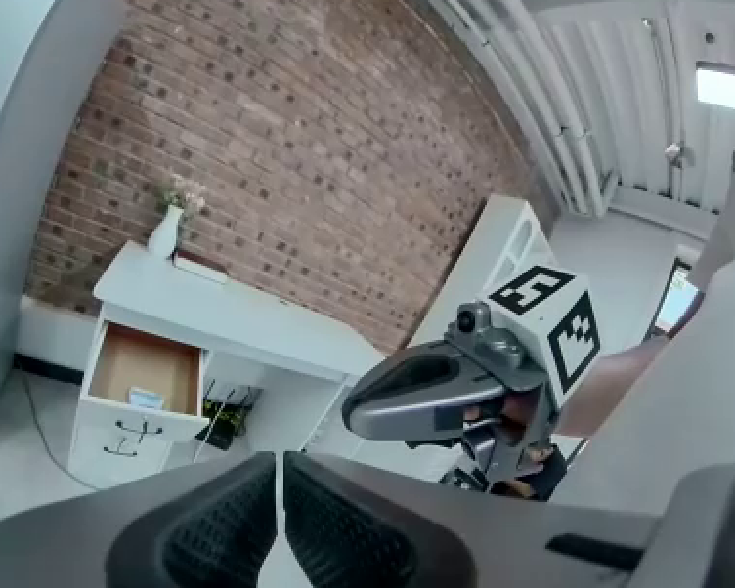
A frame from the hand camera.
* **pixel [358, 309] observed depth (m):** 2.027
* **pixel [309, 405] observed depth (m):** 1.320
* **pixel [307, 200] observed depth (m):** 1.516
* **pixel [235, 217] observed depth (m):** 1.319
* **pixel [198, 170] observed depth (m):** 1.135
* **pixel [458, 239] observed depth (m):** 2.341
